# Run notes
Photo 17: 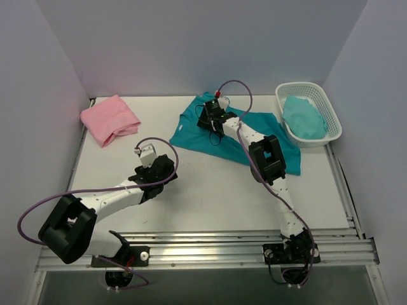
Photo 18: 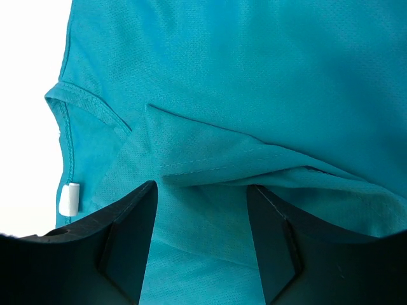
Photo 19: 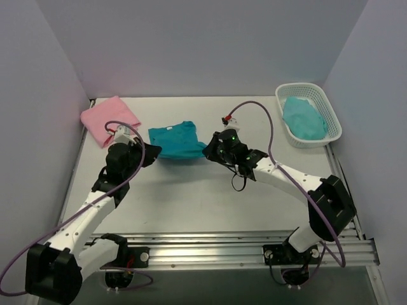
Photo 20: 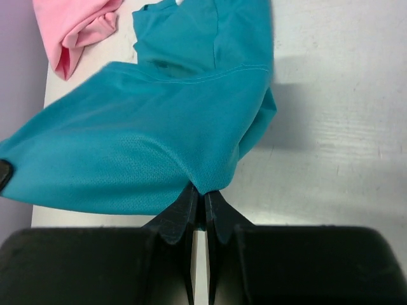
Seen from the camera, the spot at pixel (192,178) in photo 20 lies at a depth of 4.9 inches.
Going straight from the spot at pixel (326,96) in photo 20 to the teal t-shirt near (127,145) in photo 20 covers 7.9 inches.
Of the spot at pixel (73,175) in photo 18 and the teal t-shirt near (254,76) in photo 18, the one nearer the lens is the teal t-shirt near (254,76) in photo 18.
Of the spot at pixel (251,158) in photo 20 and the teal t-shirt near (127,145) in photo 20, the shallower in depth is the teal t-shirt near (127,145) in photo 20.
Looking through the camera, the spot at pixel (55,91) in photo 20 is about 21.6 inches away.
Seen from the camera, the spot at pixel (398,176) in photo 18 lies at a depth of 4.7 inches.
